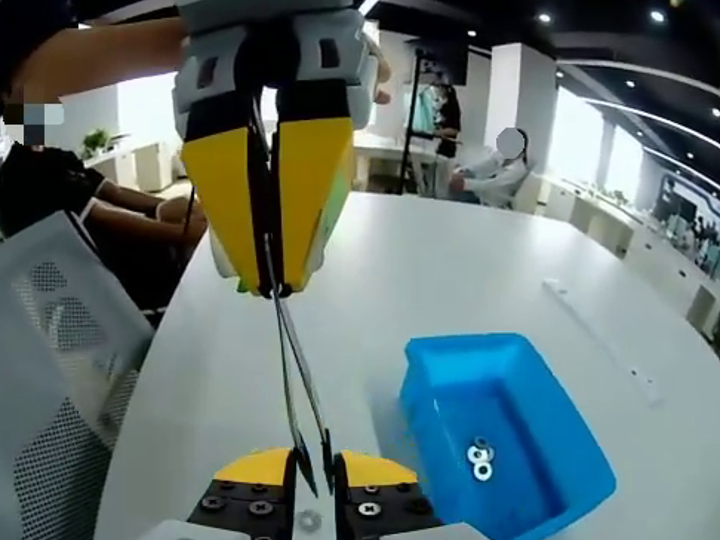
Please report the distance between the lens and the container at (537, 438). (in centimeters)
20.5 cm
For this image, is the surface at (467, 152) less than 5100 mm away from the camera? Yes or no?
yes
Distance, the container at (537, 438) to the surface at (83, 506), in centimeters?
36.4 cm
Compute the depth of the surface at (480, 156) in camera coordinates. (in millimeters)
2287 mm
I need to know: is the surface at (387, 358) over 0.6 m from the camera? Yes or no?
no
